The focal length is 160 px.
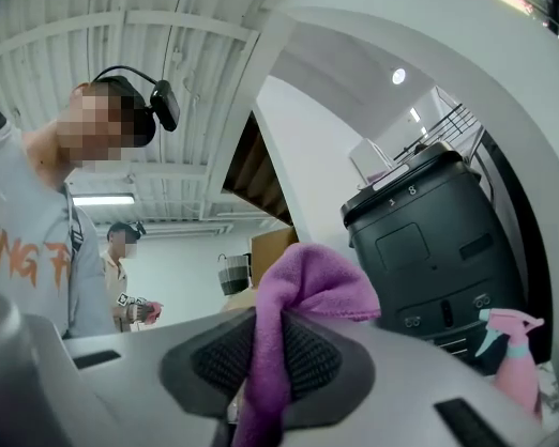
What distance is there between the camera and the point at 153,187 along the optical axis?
2.06 m

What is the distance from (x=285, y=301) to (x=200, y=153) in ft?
7.53

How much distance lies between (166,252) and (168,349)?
3551 mm

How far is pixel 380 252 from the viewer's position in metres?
0.53

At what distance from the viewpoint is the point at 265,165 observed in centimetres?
210.1

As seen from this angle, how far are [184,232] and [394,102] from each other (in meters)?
6.30

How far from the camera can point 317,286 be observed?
0.11 metres

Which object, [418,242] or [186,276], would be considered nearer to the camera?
[418,242]

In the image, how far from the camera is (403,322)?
430 millimetres

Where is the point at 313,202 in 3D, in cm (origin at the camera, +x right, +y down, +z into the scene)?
(19.5, -12.1, 92.3)

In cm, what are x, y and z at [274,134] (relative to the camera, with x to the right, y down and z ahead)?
(-2.9, -65.4, 109.6)

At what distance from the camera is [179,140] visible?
5.291ft

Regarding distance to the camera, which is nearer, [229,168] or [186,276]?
[229,168]

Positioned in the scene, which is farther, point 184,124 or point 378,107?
point 378,107

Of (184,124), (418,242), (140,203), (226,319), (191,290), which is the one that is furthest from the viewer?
(191,290)

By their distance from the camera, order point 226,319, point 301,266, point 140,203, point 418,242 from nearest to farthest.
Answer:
point 226,319, point 301,266, point 418,242, point 140,203

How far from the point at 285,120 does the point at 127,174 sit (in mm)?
1817

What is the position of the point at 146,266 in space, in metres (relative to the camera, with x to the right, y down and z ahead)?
(-2.542, 0.827, 2.465)

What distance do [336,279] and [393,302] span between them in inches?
22.10

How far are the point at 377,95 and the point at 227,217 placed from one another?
15.561 ft

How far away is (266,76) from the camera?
1112mm

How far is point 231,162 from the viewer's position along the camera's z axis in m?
2.16

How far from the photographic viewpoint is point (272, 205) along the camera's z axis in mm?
2644
